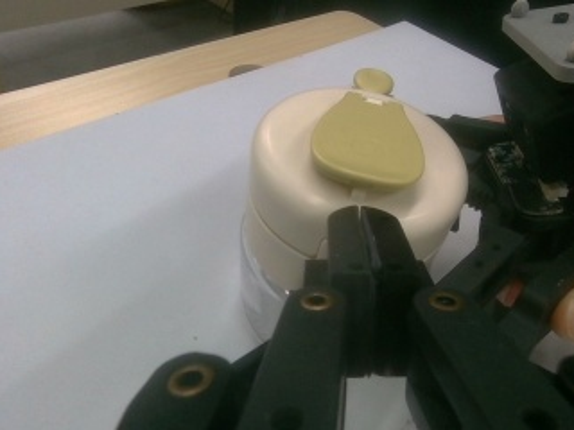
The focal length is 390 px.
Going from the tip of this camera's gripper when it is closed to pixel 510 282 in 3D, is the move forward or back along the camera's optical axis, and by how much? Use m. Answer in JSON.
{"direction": "forward", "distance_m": 0.020}

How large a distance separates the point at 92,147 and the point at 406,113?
0.772 ft

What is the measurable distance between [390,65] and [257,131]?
1.147ft

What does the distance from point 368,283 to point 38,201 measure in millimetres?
246

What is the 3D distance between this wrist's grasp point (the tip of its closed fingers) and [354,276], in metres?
0.037

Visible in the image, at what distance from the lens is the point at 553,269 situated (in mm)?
109

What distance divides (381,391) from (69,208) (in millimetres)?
212

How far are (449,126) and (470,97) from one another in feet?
0.855

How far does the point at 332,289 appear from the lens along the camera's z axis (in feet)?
0.237

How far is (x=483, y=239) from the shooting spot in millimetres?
131

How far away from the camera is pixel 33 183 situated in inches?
10.32

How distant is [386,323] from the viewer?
0.252 feet

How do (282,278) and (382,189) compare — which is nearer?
(382,189)

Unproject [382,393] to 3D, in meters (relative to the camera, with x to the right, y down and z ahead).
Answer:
(0.048, 0.089, 0.190)

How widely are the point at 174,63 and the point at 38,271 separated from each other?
0.893ft

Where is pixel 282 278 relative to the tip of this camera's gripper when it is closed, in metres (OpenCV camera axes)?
(-0.021, 0.014, 0.018)

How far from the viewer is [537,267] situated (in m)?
0.133

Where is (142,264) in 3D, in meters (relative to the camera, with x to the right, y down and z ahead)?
(-0.082, 0.028, 0.230)

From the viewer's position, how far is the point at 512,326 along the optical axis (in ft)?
0.352

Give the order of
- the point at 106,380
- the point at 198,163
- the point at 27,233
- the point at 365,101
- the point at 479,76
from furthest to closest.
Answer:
the point at 479,76, the point at 198,163, the point at 27,233, the point at 106,380, the point at 365,101

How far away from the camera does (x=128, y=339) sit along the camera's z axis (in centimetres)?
20.0

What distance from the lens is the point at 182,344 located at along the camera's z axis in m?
0.200

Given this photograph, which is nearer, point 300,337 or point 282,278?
point 300,337

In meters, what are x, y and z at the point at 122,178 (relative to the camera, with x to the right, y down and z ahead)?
(-0.110, -0.025, 0.272)

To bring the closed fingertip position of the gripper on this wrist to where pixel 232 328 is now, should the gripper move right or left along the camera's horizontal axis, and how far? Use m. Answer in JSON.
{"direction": "left", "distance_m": 0.048}

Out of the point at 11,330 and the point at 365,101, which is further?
the point at 11,330

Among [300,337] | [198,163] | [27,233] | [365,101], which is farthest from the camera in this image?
[198,163]
